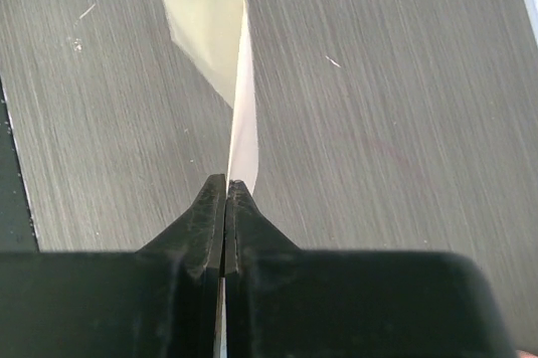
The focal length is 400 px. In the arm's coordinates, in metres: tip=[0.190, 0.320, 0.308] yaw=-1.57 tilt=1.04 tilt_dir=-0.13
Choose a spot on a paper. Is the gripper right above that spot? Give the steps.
Paper: pixel (207, 17)
Where the gripper would land: (170, 194)
Error right in the image ≈ -0.004 m
Error up in the image ≈ 0.083 m
Image right, in the arm's axes = (cos(yaw), sin(yaw)) = (cos(-1.57), sin(-1.57)) = (0.001, -1.000)
Image up, in the arm's axes = (-sin(yaw), cos(yaw)) = (1.000, 0.001)
Move = error right * image right + error up * image up = -0.004 * (0.001, -1.000) + 0.083 * (1.000, 0.001) = (0.083, 0.004) m
New position = tip + move = (0.190, 0.320) + (0.083, 0.004) = (0.273, 0.324) m
Distance to move = sqrt(0.083^2 + 0.004^2) = 0.083 m
Lined up (within 0.02 m)? 0.083 >= 0.02, so no
